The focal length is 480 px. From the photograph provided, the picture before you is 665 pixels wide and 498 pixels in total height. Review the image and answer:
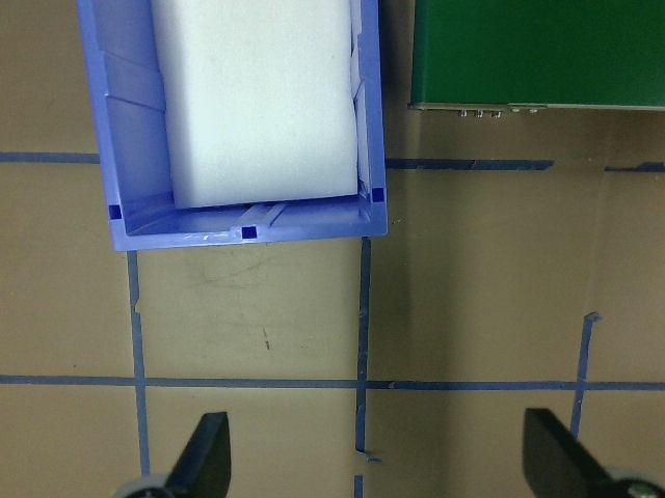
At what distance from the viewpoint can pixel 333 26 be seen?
0.43 meters

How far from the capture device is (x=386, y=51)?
45.0 cm

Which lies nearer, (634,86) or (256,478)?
(634,86)

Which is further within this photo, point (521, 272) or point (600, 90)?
point (521, 272)

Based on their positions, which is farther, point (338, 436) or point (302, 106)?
point (338, 436)

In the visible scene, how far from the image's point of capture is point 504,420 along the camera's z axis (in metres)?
0.54

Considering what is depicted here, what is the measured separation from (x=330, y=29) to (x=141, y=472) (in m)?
0.52

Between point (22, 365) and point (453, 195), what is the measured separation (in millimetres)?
498

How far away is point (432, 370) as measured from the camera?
52.2 cm

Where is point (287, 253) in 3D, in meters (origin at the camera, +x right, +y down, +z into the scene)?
(-0.051, 0.004, 0.494)

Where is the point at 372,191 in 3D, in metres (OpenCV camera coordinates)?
(0.026, -0.042, 0.346)

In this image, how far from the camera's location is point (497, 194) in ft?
1.57

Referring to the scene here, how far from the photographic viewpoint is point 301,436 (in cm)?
54.2

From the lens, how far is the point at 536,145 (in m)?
0.47

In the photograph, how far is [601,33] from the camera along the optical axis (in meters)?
0.39

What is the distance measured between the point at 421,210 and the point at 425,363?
16.8cm

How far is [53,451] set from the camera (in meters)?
0.55

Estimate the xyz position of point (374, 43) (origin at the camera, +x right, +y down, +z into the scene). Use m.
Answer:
(0.027, -0.146, 0.338)

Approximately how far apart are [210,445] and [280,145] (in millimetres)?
357

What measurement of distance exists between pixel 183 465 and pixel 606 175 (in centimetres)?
48.5

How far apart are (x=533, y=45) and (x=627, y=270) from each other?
256 mm
